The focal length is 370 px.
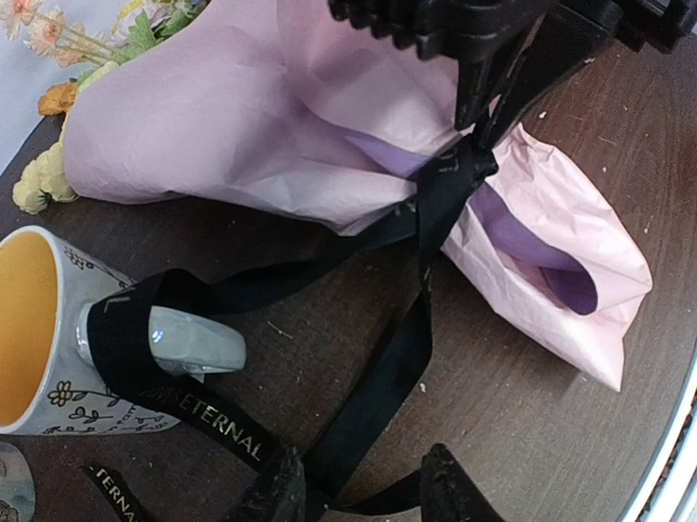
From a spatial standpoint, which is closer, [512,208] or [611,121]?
[512,208]

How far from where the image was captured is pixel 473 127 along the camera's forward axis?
15.1 cm

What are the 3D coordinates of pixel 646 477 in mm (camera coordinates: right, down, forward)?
(177, 127, 152)

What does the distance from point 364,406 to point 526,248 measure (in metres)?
0.117

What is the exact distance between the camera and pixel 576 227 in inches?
6.88

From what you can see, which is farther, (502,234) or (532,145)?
(532,145)

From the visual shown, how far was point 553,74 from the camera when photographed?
0.331ft

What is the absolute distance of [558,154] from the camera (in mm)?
179

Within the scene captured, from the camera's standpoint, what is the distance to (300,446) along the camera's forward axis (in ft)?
0.611

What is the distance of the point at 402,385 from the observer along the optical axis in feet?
0.625

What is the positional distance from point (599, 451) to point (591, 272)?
11.0 centimetres

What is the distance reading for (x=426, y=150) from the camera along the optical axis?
15.8 centimetres

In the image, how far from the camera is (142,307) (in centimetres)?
10.8

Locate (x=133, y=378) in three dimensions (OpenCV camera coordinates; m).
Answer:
(-0.079, 0.038, 0.109)

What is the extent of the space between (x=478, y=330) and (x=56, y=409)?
0.678 feet

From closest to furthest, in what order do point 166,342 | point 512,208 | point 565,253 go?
1. point 166,342
2. point 565,253
3. point 512,208

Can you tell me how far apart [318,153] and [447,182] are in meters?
0.067
